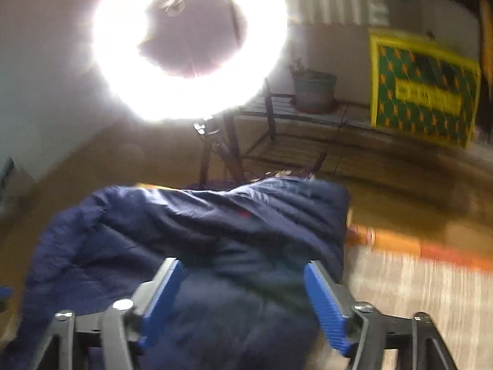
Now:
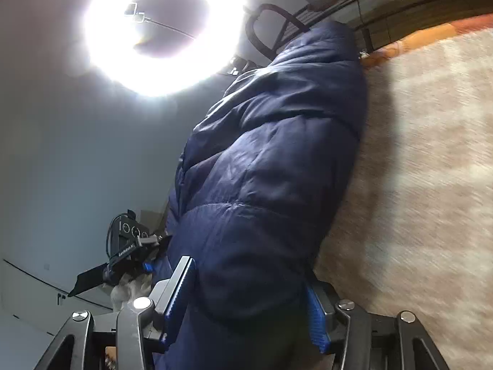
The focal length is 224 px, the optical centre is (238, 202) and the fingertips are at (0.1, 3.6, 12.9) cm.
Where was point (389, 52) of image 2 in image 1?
[360, 236]
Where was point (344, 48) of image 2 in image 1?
[337, 218]
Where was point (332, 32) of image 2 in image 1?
[330, 197]
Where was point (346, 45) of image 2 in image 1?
[339, 216]
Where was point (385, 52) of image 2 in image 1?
[358, 235]
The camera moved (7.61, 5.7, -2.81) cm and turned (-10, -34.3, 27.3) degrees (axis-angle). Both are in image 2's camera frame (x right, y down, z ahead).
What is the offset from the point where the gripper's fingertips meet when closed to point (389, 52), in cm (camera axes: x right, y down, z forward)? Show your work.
In image 1: (360, 236)
Lens distortion: too large to triangulate
Depth: about 13.0 cm
Right of the camera: about 13.5 cm
Down from the camera: about -13.4 cm
From the fingertips = (right, down, depth) - fingertips = (13.5, -13.4, 13.0) - (0.1, 3.6, 12.9) = (13.4, -17.0, 0.1) cm
Would the fingertips close on that exact spot? no
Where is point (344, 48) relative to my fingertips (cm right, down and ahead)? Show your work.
In image 1: (337, 218)
Lens distortion: too large to triangulate
Depth: about 13.0 cm
Right of the camera: about 8.3 cm
Down from the camera: about -12.2 cm
From the fingertips = (right, down, depth) - fingertips = (8.3, -12.2, 13.0) - (0.1, 3.6, 12.9) = (8.2, -15.8, 0.1) cm
Would the fingertips close on that exact spot? no
